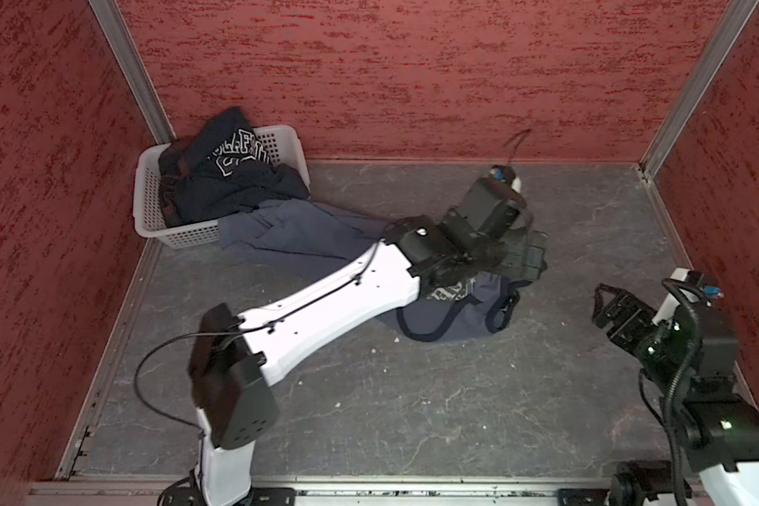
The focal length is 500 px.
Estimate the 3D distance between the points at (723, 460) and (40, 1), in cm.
111.4
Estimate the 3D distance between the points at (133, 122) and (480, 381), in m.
0.90
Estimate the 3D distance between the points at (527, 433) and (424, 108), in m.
0.69
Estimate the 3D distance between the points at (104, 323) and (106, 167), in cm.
30.6
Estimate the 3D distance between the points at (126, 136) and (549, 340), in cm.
96.0
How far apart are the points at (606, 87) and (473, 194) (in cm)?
71.5
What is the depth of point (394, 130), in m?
1.20
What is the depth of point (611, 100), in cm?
113.1
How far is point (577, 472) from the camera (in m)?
0.80
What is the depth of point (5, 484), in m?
0.72
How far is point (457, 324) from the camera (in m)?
0.96
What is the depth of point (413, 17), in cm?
96.7
